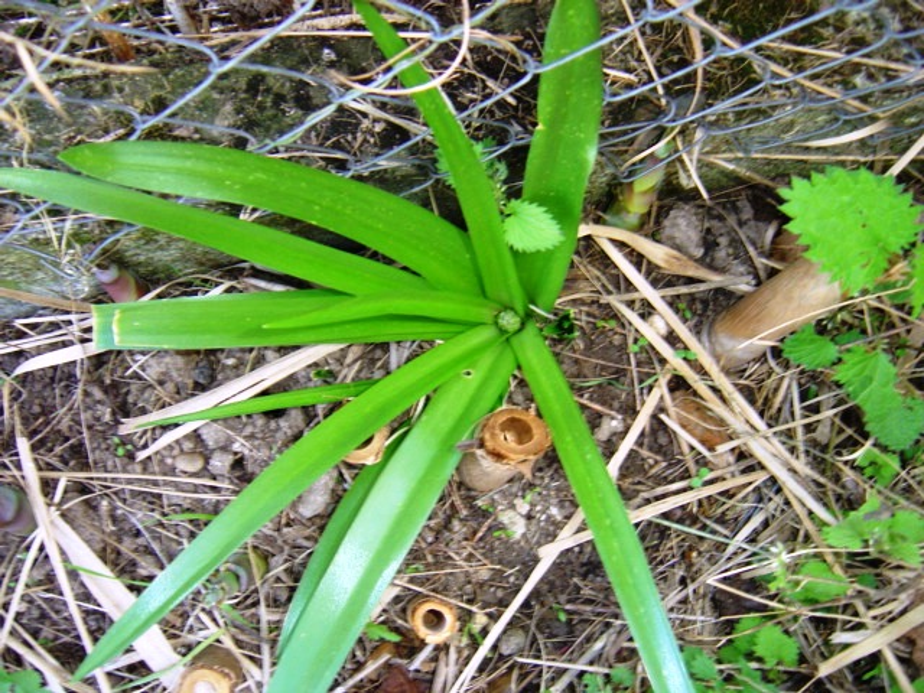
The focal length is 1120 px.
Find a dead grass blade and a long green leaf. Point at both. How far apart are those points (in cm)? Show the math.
Dead grass blade: at (731, 394), depth ~ 71.4 cm
Long green leaf: at (290, 482), depth ~ 60.4 cm
Difference in the image plane ~ 26.8 cm
Depth difference = 71.4 - 60.4 = 11.0 cm
Total distance = sqrt(difference in the image plane**2 + depth difference**2) = sqrt(26.8**2 + 11.0**2) = 29.0 cm
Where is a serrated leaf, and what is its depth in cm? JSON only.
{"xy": [530, 227], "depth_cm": 62.0}
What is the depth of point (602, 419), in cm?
71.9
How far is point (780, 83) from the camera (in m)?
0.63
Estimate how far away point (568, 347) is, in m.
0.72
